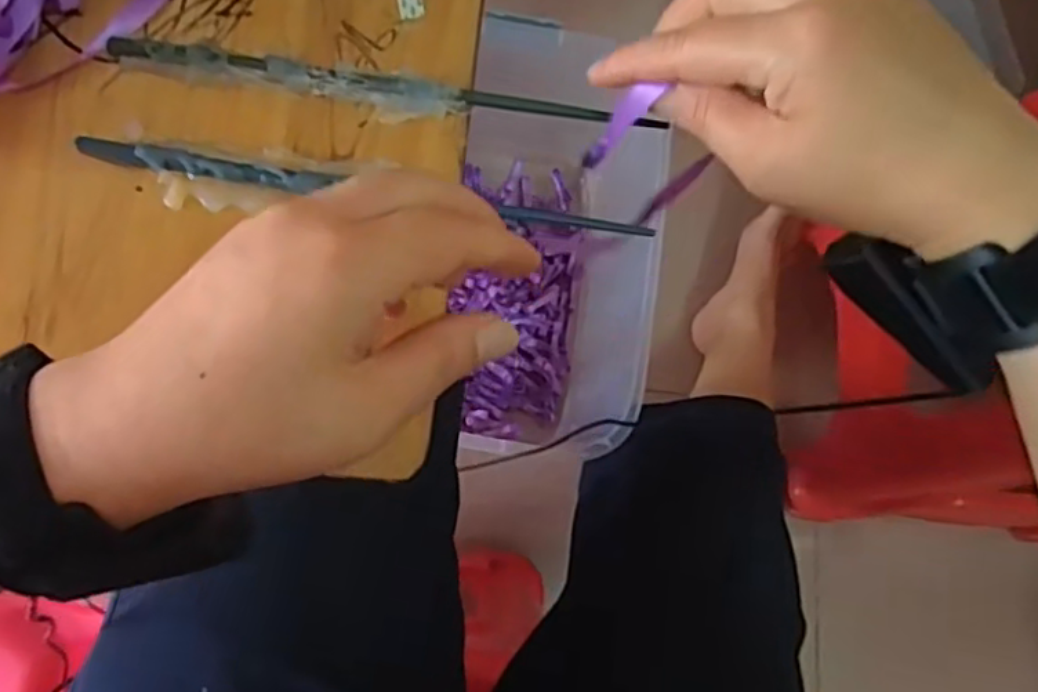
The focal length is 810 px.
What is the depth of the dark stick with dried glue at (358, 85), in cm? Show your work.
Edge pixels: (106, 50), (602, 121)
True size: about 21.4 cm
Size in pixels = sqrt((602 - 106)^2 + (121 - 50)^2) = 501 px
Distance = focal length * true size / size in pixels = 810 * 21.4 / 501 = 34.6 cm
